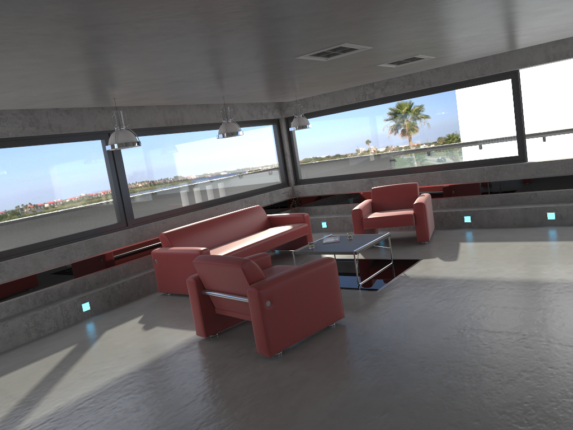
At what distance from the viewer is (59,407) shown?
4045 mm

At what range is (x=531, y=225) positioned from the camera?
7818 mm

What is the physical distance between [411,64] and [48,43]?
486cm

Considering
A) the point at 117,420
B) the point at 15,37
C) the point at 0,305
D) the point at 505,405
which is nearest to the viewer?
the point at 15,37

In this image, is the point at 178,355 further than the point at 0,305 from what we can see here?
No

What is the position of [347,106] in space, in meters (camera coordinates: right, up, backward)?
(1.21, 2.16, -9.85)

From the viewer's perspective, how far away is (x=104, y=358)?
4.99m

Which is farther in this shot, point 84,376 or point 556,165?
point 556,165

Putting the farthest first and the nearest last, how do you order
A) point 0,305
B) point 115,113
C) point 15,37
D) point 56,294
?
point 56,294
point 0,305
point 115,113
point 15,37

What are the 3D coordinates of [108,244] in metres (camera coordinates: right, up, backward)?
(-2.59, -0.43, -7.21)

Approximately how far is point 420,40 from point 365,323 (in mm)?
2866

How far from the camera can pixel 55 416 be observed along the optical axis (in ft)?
12.8

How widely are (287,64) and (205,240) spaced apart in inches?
131

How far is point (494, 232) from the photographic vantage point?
25.5ft

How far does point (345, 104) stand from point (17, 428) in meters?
7.83

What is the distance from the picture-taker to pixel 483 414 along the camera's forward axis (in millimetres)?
3042

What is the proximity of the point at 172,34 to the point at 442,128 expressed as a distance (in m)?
6.65

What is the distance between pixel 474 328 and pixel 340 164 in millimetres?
6332

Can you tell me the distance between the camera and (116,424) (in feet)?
11.9

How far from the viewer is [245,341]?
15.9 feet

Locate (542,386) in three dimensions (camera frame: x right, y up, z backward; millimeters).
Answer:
(1675, -1122, -3247)

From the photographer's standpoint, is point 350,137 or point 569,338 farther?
point 350,137

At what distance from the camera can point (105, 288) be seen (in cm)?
679
